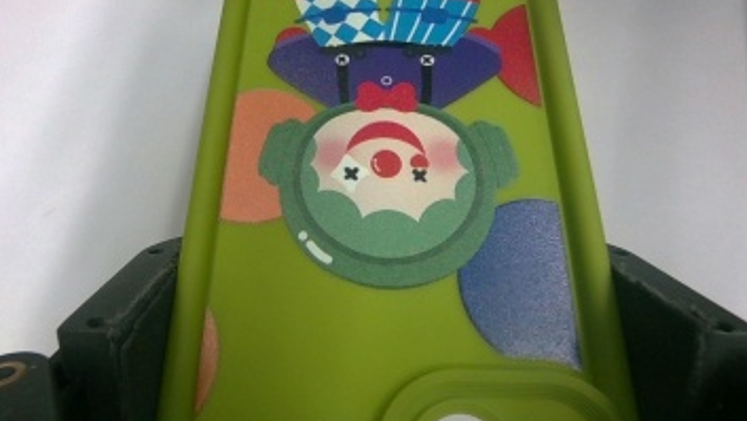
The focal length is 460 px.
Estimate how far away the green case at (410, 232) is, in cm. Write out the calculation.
Actual span ≈ 6.8 cm
Edges: (185, 232), (602, 232)
Span in the image = 602 - 185 = 417 px
Distance = focal length · actual span / span in the image = 460 · 6.8 / 417 = 7.5 cm
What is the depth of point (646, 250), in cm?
16.4
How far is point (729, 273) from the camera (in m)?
0.16
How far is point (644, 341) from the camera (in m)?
0.07
